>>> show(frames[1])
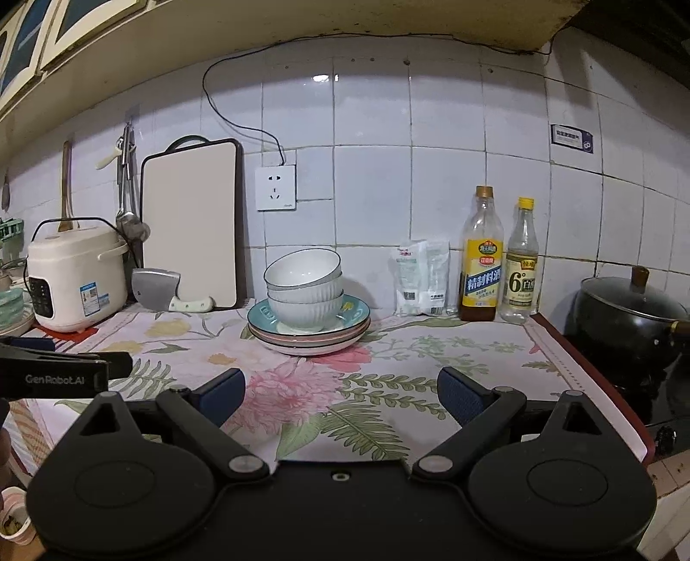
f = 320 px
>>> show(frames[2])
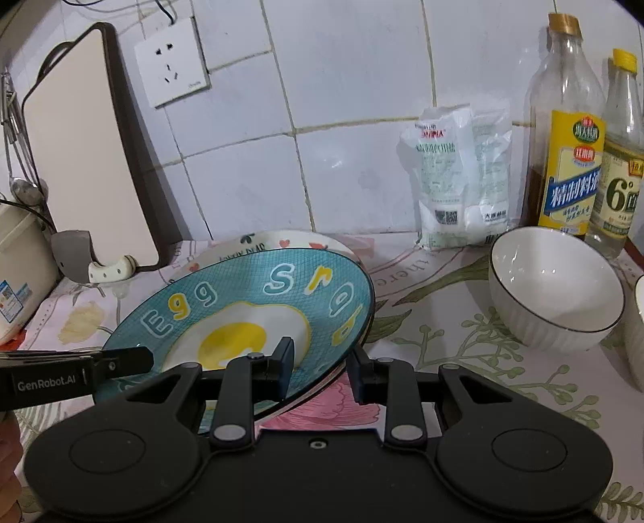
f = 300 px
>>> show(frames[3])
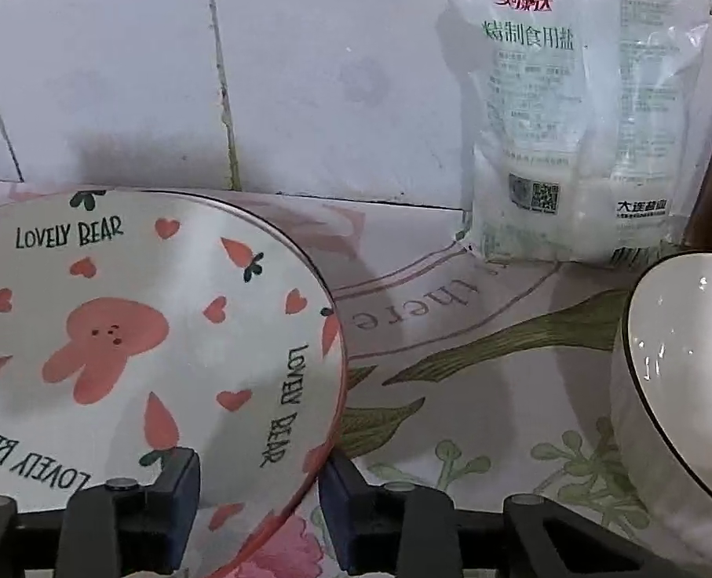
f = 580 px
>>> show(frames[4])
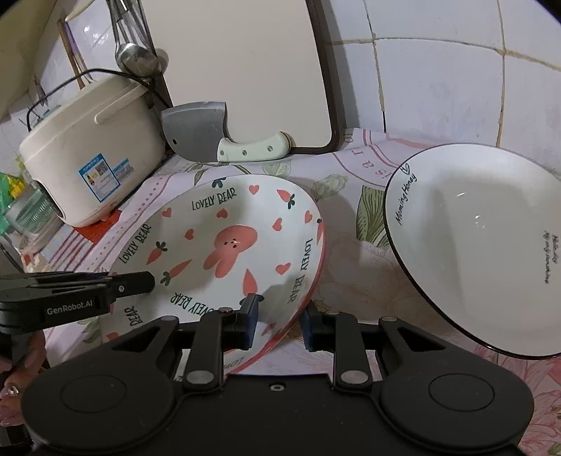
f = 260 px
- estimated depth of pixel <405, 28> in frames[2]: 19.7 cm
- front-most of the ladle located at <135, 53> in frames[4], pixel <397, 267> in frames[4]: pixel <397, 267> in frames[4]
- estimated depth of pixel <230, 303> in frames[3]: 19.9 cm
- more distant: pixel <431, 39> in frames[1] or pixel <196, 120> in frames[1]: pixel <196, 120> in frames[1]
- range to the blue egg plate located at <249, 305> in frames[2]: 20.9 cm
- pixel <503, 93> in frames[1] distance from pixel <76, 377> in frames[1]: 75.8 cm
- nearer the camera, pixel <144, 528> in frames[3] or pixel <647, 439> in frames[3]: pixel <144, 528> in frames[3]
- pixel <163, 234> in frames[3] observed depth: 21.8 cm
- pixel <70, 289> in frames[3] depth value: 21.0 cm
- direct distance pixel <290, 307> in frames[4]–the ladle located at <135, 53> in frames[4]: 42.0 cm
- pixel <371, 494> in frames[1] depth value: 5.0 cm
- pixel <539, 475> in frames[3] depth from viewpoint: 19.3 cm
